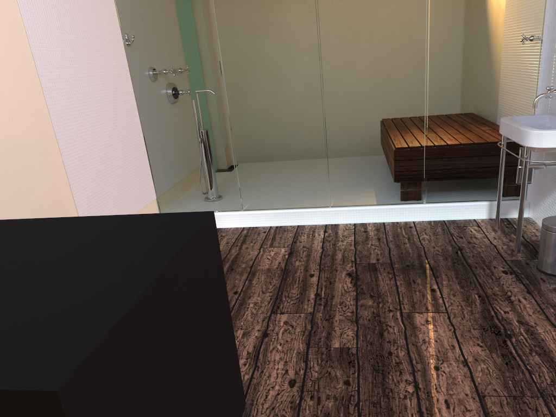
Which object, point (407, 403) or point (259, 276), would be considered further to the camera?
point (259, 276)

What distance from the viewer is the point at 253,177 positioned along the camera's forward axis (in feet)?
11.8

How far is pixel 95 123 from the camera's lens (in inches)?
116

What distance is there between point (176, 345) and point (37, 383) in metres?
0.45

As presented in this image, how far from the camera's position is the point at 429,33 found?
3.09 m

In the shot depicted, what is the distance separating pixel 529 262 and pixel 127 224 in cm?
228

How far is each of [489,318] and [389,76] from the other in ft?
5.77

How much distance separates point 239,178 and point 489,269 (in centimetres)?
185

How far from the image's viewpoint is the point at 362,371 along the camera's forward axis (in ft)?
6.35

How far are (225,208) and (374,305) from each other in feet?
5.52

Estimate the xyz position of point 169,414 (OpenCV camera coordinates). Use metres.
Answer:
(-0.25, 0.43, 1.10)

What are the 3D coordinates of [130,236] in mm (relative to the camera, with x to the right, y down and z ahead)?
(-407, 24, 1329)

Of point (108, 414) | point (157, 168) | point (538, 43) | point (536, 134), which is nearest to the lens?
point (108, 414)

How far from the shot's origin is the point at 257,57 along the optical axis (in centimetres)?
329

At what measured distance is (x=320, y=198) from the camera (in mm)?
3595

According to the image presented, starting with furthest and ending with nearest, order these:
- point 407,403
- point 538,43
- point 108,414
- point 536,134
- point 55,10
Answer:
point 538,43 → point 55,10 → point 536,134 → point 407,403 → point 108,414

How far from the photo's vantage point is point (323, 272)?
2.83 meters

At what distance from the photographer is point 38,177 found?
7.84 ft

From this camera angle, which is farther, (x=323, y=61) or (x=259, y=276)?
(x=323, y=61)

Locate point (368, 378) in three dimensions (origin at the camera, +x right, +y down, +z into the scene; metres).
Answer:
(0.36, 0.59, 1.90)

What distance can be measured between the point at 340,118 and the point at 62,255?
2.48 meters

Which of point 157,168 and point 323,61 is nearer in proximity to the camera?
point 323,61

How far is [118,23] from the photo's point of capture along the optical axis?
3.32 m
